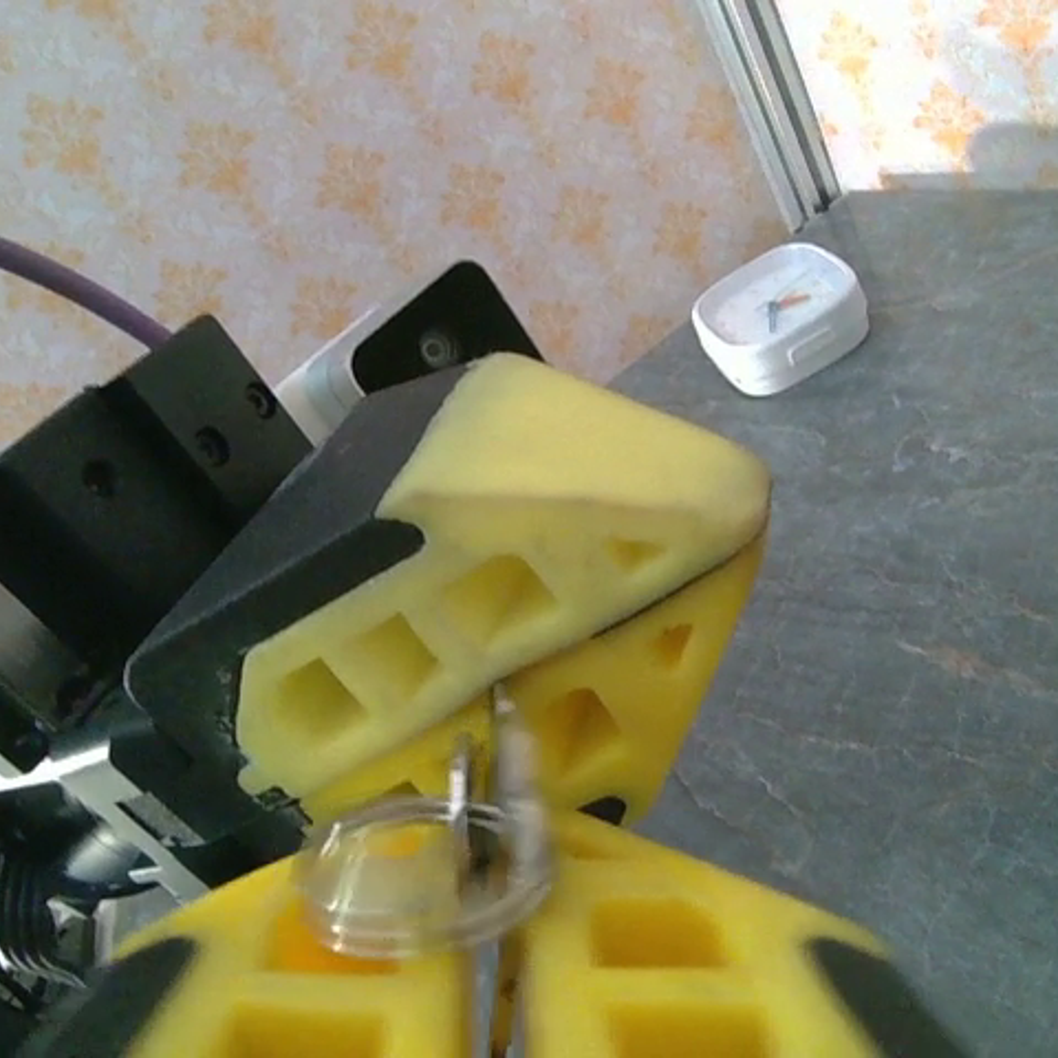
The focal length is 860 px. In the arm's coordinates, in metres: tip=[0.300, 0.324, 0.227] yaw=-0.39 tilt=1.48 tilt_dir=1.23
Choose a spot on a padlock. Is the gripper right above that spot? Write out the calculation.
Padlock: pixel (514, 790)
Spot straight below the gripper: below the image
Gap right in the image ≈ 0.007 m
Gap up in the image ≈ -0.002 m
Image right, in the arm's axes = (cos(yaw), sin(yaw)) = (cos(-0.39), sin(-0.39)) = (0.925, -0.380)
Image up, in the arm's axes = (-sin(yaw), cos(yaw)) = (0.380, 0.925)
Move = gap right × image right + gap up × image up = 0.007 × (0.925, -0.380) + (-0.002) × (0.380, 0.925) = (0.006, -0.005) m
Goal = tip + move = (0.300, 0.324) + (0.006, -0.005) = (0.306, 0.319) m
Length of the move = √(0.006² + (-0.005)²) = 0.008 m
Lined up (within 0.02 m)? 0.008 < 0.02, so yes
